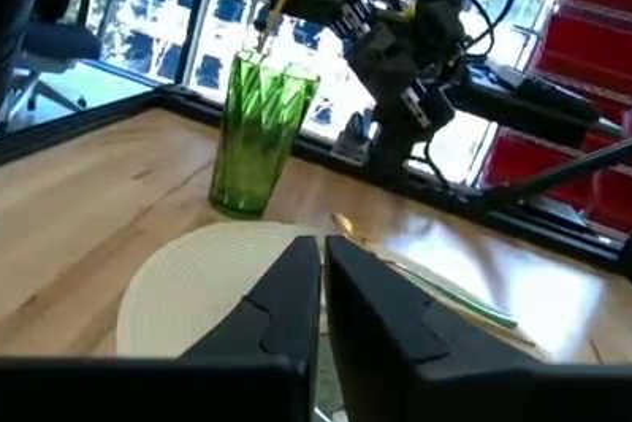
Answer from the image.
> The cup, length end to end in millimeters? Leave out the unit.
159
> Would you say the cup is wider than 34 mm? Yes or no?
yes
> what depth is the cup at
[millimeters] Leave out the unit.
485
